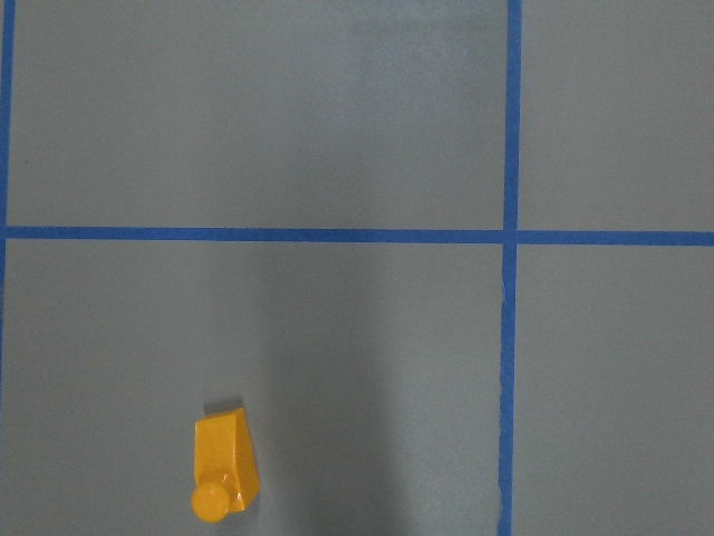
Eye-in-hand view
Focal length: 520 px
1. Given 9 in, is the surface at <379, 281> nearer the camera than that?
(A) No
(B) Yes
(A) No
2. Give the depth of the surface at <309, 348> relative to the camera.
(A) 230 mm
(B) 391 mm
(B) 391 mm
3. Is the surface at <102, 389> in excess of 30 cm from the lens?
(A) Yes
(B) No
(A) Yes
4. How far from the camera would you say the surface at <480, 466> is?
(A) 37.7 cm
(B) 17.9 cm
(A) 37.7 cm
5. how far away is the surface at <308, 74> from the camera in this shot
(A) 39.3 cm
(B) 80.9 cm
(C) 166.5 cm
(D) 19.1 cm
(A) 39.3 cm
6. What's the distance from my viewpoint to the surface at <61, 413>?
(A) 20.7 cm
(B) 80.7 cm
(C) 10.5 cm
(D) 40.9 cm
(D) 40.9 cm
